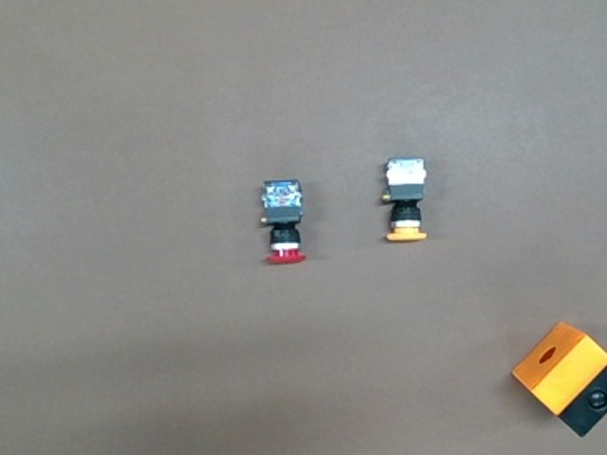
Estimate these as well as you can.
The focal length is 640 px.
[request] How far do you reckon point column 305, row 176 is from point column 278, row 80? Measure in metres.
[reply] Around 0.096 m
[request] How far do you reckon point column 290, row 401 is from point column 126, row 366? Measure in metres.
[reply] Around 0.171 m
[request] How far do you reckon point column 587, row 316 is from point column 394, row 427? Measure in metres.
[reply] Around 0.225 m
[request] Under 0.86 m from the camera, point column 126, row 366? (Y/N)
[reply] Y
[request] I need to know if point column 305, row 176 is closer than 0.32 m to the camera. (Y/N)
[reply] N
